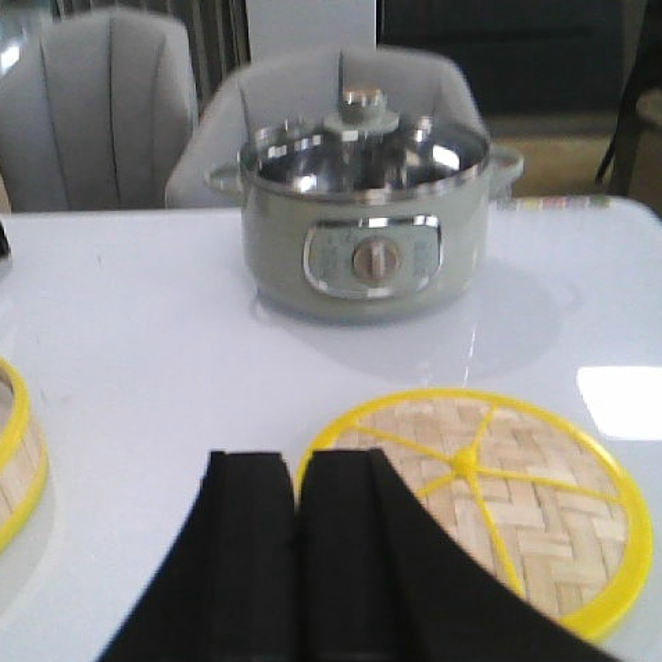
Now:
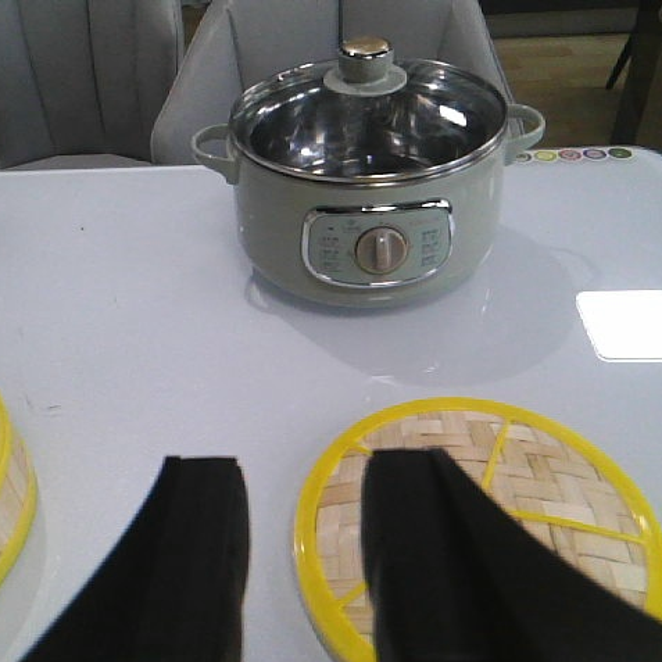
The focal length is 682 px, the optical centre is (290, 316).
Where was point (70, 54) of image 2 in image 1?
[92, 134]
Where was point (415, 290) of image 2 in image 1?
[409, 303]
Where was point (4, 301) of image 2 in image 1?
[24, 317]
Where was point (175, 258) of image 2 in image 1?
[185, 284]
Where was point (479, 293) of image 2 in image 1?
[469, 311]
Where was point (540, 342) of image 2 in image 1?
[527, 349]
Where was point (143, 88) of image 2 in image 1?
[159, 163]
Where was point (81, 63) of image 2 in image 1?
[102, 141]
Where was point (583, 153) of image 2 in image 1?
[565, 200]
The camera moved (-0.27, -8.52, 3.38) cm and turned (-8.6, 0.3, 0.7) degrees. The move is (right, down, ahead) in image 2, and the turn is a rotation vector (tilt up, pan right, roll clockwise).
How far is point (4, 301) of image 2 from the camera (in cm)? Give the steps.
In image 1: (24, 317)
Lens distortion: small
Corrected for the turn = (24, 317) rotated by (8.6, -0.3, -0.7) degrees = (16, 217)
Disparity in y = 217 − 301 = -84 px
Pixels from centre = 217 − 316 = -99 px
Depth = (focal length × move down − pixels from centre × move ahead) ÷ disparity = (682 × (-8.52) − (-99) × 3.38) ÷ (-84) = (-5810.64 − (-334.62)) ÷ (-84) = -5476.02 ÷ (-84) = 65.2 cm
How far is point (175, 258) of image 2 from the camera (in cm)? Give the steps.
In image 1: (185, 284)
Lens distortion: small
Corrected for the turn = (185, 284) rotated by (8.6, -0.3, -0.7) degrees = (178, 181)
Disparity in y = 181 − 258 = -77 px
Pixels from centre = 181 − 316 = -135 px
Depth = (focal length × move down − pixels from centre × move ahead) ÷ disparity = (682 × (-8.52) − (-135) × 3.38) ÷ (-77) = (-5810.64 − (-456.3)) ÷ (-77) = -5354.34 ÷ (-77) = 69.5 cm
